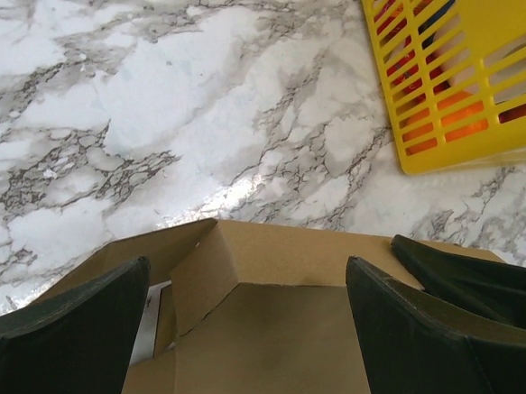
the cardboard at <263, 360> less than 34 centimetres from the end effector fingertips yes
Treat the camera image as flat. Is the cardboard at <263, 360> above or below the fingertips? below
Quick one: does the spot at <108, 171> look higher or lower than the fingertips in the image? higher
